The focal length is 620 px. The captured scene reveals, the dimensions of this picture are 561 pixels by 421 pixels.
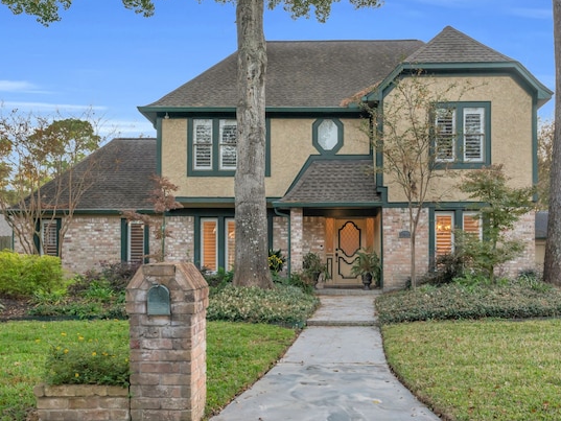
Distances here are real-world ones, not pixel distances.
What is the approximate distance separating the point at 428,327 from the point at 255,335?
115 inches

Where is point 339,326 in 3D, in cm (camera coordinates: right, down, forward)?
(108, 213, 1143)

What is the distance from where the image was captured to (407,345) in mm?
8795

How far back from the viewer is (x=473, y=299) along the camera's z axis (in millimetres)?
11876

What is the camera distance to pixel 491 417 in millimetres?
5329

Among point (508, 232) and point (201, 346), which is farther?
point (508, 232)

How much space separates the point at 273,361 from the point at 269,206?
10730 mm

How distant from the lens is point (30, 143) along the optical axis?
20.5 m

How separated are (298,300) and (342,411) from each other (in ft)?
25.4

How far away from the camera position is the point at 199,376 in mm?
5441

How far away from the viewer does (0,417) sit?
5636 millimetres

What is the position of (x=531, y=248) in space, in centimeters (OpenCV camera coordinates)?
(683, 102, 1684)

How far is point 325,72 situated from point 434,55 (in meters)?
4.50

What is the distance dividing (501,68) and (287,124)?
614 cm

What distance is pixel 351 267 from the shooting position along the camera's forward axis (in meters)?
18.5

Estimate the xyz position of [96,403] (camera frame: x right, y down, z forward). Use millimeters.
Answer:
(-1561, 1642, 5324)

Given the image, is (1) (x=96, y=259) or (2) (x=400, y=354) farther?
(1) (x=96, y=259)

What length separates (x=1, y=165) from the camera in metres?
22.3

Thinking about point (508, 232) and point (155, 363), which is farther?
point (508, 232)

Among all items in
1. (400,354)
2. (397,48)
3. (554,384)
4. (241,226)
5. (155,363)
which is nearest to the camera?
(155,363)

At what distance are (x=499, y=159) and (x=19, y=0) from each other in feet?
43.7

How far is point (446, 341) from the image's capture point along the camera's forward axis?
8.97m

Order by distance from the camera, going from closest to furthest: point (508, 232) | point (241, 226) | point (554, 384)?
point (554, 384) < point (241, 226) < point (508, 232)
